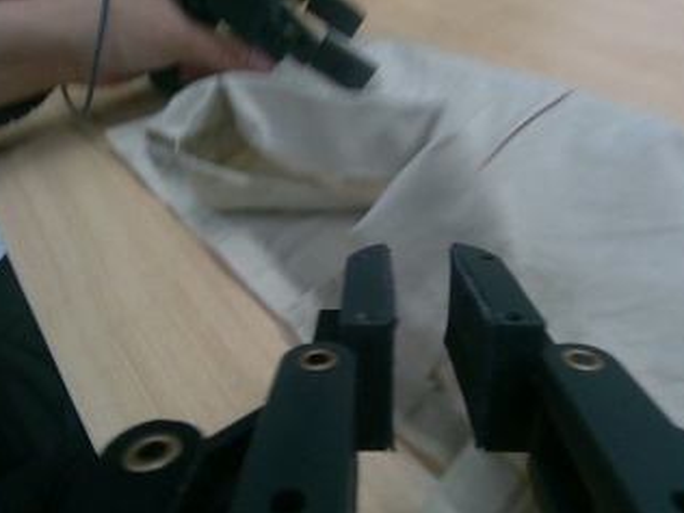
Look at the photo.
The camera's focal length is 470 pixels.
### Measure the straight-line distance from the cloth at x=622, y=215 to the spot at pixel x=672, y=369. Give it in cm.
~8.1 cm

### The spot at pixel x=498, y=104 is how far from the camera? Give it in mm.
~281 mm

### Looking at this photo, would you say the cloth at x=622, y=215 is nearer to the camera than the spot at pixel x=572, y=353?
No

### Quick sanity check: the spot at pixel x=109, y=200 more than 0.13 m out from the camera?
Yes

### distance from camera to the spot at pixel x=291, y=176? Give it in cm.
~24.0 cm

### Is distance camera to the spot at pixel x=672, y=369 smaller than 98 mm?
No

